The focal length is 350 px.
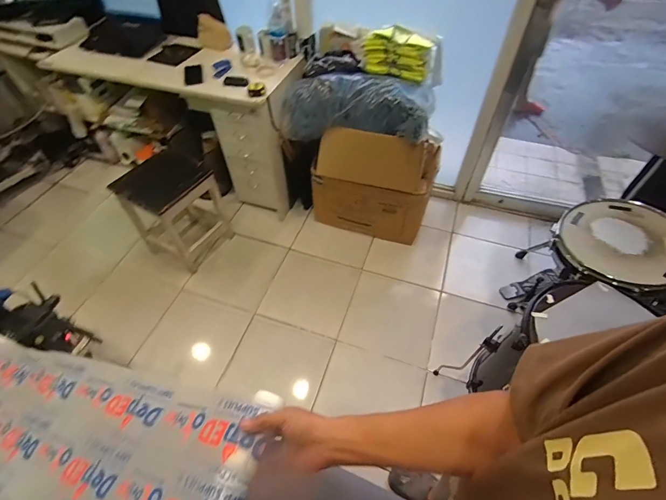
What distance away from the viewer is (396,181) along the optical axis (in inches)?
58.35

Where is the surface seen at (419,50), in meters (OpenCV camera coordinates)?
(0.322, -0.744, 1.298)

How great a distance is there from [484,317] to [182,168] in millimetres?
1408

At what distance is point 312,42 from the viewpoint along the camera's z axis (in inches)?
64.45

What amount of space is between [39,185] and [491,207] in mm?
2494

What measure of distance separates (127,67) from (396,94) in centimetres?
120.3

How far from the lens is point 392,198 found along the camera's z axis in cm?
155.4

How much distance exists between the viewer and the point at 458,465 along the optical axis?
393mm

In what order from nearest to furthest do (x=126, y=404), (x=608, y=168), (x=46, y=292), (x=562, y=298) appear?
(x=126, y=404) → (x=562, y=298) → (x=46, y=292) → (x=608, y=168)

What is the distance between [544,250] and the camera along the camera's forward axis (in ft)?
5.370

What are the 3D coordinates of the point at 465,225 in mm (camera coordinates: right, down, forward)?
(662, -122, 1737)

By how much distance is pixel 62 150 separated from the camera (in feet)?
6.807

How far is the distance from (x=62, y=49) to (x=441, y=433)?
221.9cm

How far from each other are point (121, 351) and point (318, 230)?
1.033m

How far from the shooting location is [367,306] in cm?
155.9

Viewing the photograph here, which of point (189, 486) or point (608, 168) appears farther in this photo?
point (608, 168)

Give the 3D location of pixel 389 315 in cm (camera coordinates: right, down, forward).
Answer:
(24.7, 28.7, 152.9)

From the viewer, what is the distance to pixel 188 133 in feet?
6.084

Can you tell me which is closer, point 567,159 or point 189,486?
point 189,486

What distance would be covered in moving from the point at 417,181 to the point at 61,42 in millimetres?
1795

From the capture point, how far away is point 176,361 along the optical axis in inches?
57.63

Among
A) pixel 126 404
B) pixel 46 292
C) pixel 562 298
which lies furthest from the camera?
pixel 46 292

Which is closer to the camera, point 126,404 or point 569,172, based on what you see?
point 126,404
